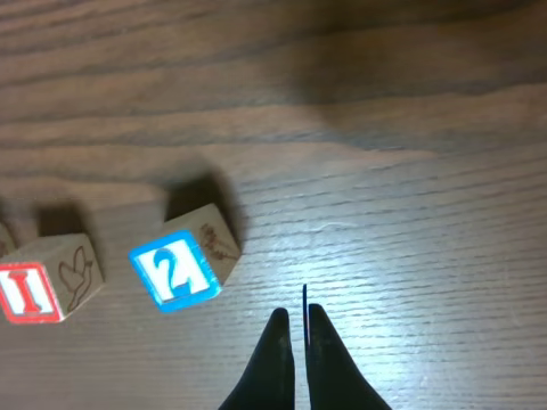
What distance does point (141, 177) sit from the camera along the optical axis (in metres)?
0.169

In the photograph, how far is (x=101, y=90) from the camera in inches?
6.28

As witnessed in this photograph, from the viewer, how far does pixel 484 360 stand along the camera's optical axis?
16.3cm

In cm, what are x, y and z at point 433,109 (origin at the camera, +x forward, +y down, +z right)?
(13.5, -3.5, 6.0)

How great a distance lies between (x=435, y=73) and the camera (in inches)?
5.15

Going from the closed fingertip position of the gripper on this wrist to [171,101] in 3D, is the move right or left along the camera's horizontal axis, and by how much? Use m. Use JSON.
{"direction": "left", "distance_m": 0.046}

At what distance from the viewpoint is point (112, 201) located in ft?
0.577

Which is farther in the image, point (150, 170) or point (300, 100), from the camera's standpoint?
point (150, 170)

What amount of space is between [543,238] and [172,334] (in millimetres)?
176

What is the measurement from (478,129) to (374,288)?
0.256 feet

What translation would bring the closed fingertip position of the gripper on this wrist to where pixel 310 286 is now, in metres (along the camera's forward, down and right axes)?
(0.074, 0.003, 0.013)

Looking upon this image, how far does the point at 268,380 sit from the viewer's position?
0.202 feet

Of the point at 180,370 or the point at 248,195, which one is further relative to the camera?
the point at 180,370

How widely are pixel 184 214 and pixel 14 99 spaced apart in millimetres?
92

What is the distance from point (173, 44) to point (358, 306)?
0.136 meters

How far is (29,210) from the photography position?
0.188m

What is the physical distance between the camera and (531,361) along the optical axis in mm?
158

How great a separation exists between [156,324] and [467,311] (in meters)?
0.150

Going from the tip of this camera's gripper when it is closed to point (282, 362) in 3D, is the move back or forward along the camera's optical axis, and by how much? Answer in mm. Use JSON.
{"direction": "back", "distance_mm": 28}

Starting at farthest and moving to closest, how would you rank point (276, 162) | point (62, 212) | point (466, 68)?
point (62, 212) > point (276, 162) > point (466, 68)

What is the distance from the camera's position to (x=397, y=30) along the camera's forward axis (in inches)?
5.09

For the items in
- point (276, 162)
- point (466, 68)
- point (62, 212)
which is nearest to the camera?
point (466, 68)

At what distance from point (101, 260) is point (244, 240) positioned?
0.250ft

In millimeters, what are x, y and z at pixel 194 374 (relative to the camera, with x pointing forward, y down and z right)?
(200, 91, -42)

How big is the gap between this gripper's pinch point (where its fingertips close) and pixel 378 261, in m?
0.077

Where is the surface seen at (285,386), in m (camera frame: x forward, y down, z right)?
(0.063, 0.031, 0.002)
